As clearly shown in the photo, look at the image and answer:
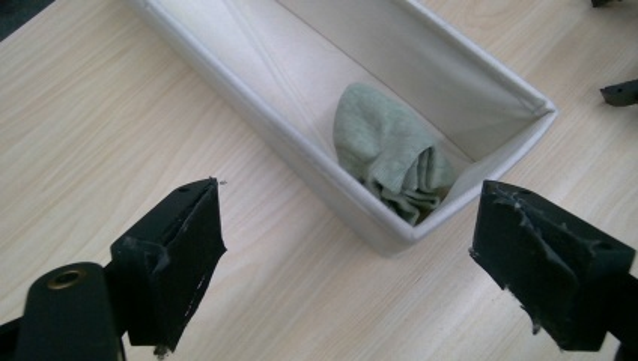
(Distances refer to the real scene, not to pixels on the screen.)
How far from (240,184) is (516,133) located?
200 mm

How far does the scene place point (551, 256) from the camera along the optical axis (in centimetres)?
6.9

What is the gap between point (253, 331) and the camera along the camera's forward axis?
0.785 feet

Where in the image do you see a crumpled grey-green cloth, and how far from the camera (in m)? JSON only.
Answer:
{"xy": [391, 152], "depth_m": 0.172}

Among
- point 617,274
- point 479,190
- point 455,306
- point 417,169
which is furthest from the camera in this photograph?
point 455,306

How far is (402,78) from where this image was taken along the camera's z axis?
245 mm

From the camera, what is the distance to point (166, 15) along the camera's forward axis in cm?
19.6

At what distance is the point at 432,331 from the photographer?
0.229m

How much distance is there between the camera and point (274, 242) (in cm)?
25.5

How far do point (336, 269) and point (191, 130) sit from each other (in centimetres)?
17.4

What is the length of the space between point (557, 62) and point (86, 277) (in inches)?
13.71

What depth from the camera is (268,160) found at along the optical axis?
0.275 metres

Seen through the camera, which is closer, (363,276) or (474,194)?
(474,194)

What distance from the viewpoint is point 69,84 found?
0.316m

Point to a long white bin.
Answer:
(264, 128)

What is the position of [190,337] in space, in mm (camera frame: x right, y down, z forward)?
(-96, 117, 242)

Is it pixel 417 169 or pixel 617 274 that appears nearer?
pixel 617 274

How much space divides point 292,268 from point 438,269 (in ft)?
0.356

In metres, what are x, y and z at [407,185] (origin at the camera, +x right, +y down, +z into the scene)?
(0.046, 0.003, 0.173)
